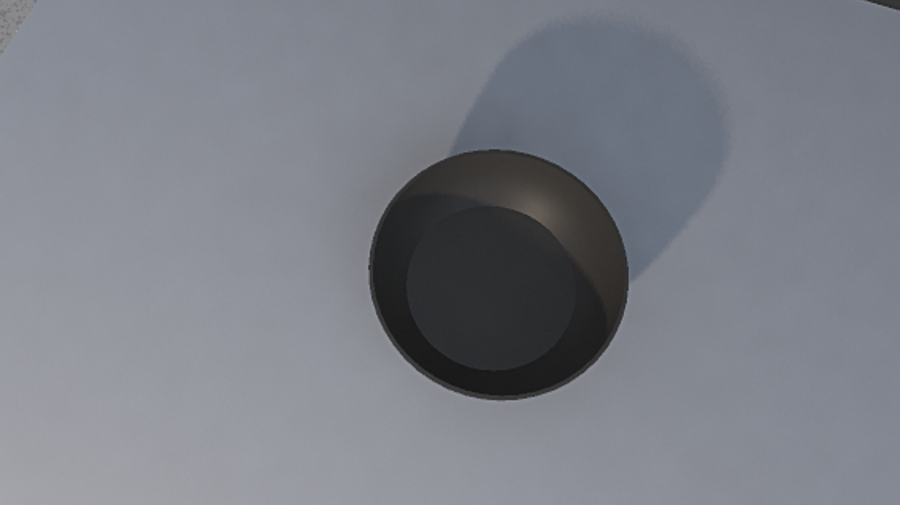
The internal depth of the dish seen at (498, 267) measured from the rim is 40 millimeters.
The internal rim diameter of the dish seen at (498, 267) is 141 millimeters.
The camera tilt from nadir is 17 degrees.
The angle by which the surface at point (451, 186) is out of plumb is 28 degrees.
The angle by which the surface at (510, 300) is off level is 0 degrees.
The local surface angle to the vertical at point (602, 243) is 19 degrees.
